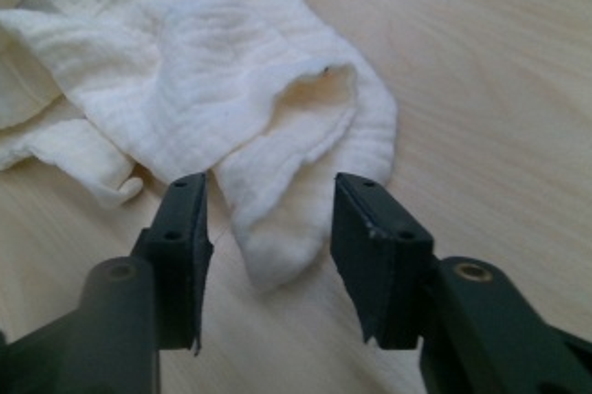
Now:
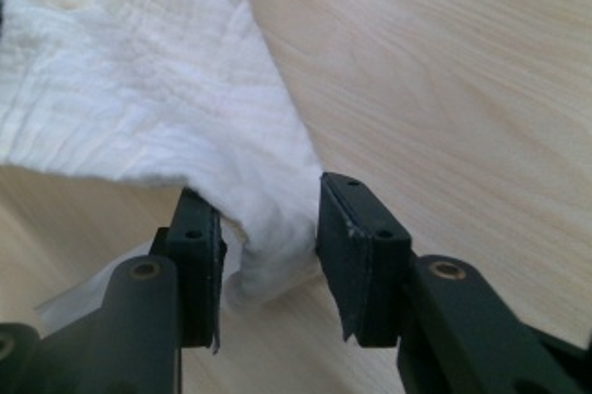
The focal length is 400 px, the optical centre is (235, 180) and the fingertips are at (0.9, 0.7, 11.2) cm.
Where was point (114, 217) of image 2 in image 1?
[140, 221]
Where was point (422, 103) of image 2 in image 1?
[471, 90]
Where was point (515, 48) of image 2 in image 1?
[573, 27]
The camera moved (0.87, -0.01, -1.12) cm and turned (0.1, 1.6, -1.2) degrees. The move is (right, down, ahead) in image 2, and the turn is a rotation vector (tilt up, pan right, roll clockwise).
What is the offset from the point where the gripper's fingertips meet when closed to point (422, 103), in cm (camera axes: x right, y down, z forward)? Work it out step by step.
In image 1: (471, 90)
Lens distortion: small
Corrected for the turn = (471, 90) rotated by (-0.1, -1.6, 1.2) degrees = (458, 97)
Shift in x = 458 − 422 = 36 px
Pixels from centre = 458 − 235 = 223 px
Depth = (focal length × move right − pixels from centre × move ahead) ÷ shift = (400 × 0.87 − 223 × (-1.12)) ÷ 36 = (348 − (-249.76)) ÷ 36 = 597.76 ÷ 36 = 16.6 cm
Right of the camera = (x − centre x) × depth ÷ focal length = (422 − 235) × 16.6 ÷ 400 = 7.8 cm
Down from the camera = (y − centre y) × depth ÷ focal length = (103 − 180) × 16.6 ÷ 400 = -3.2 cm
Offset = (right, down, depth) − fingertips = (7.8, -3.2, 16.6) − (0.9, 0.7, 11.2) = (6.9, -3.9, 5.4) cm
Between the fingers? no
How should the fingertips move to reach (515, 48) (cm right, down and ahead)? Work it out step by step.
In image 1: (573, 27)
Lens distortion: small
Corrected for the turn = (573, 27) rotated by (-0.1, -1.6, 1.2) degrees = (557, 38)
Shift in x = 557 − 515 = 42 px
Pixels from centre = 557 − 235 = 322 px
Depth = (focal length × move right − pixels from centre × move ahead) ÷ shift = (400 × 0.87 − 322 × (-1.12)) ÷ 42 = (348 − (-360.64)) ÷ 42 = 708.64 ÷ 42 = 16.9 cm
Right of the camera ≈ 12.0 cm
Down from the camera ≈ -5.7 cm
Offset = (right, down, depth) − fingertips = (12.0, -5.7, 16.9) − (0.9, 0.7, 11.2) = (11.1, -6.4, 5.7) cm
Between the fingers? no
